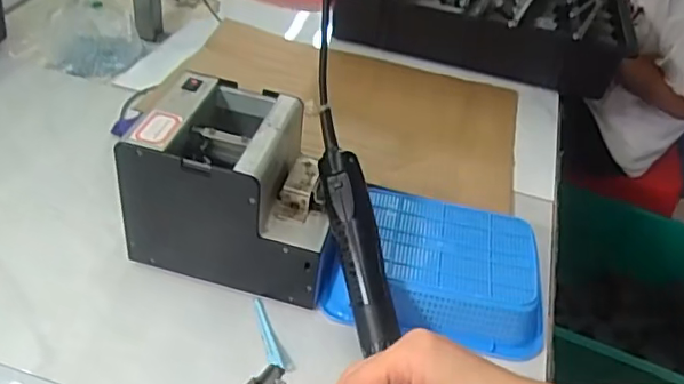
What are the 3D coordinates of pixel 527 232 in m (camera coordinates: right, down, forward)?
(0.181, 0.040, 0.626)

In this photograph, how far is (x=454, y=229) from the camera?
2.044 feet

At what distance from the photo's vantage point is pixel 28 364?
1.712 feet

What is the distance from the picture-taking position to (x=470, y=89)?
0.952 meters

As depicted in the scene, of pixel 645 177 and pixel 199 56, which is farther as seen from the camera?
pixel 645 177

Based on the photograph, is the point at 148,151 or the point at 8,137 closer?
the point at 148,151

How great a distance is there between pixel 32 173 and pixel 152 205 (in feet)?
0.741

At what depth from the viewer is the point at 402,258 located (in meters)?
0.586

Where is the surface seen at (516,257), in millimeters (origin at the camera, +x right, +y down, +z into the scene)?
(163, 61, 601)

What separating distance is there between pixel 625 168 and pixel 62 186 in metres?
1.056

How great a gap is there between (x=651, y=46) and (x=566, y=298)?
1.628ft

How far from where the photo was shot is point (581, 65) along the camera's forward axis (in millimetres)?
908

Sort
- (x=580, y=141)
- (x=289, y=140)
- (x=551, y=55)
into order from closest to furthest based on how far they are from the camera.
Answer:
(x=289, y=140), (x=551, y=55), (x=580, y=141)

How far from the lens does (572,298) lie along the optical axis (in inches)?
49.90

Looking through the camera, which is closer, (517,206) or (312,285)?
(312,285)

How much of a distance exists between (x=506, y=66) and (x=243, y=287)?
548 millimetres

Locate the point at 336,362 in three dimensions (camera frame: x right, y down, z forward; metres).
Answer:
(-0.004, 0.147, 0.552)

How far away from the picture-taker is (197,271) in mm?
600

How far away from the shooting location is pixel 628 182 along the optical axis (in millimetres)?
1357

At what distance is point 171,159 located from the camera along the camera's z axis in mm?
517

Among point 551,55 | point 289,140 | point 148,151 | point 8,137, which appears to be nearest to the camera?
point 148,151

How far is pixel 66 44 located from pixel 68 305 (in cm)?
45.3

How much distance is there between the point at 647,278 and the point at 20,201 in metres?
1.110
